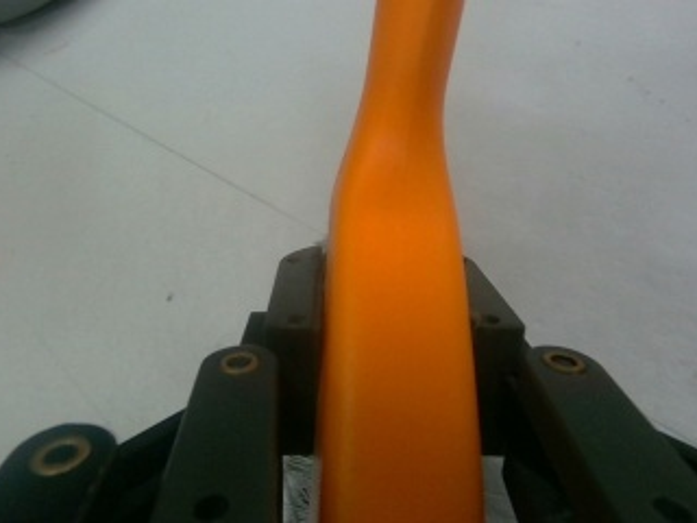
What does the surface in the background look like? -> A plain, pale grey-white surface
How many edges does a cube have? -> 12 edges
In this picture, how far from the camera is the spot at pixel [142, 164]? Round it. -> Around 20 centimetres.
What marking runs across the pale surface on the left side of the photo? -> A thin, dark diagonal line
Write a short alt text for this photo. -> A smooth orange object is held between the dark jaws of a gripper above a pale surface.
